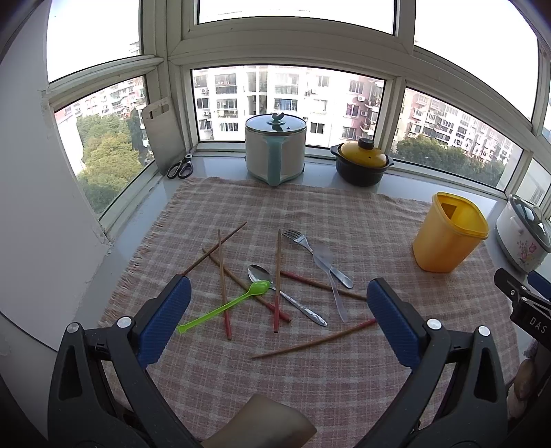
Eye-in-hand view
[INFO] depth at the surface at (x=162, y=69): 19 in
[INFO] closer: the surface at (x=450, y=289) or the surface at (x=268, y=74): The surface at (x=450, y=289)
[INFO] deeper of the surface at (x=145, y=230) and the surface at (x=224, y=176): The surface at (x=224, y=176)
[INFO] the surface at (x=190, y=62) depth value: 19 in
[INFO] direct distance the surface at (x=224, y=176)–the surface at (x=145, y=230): 11 in
